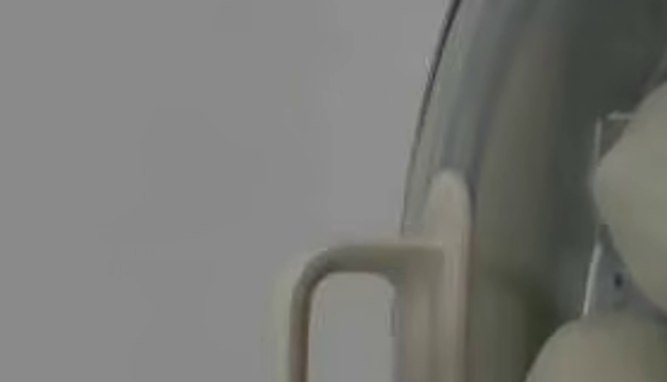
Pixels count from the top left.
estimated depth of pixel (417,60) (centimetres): 55
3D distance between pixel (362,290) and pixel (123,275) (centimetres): 16
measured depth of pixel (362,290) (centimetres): 53
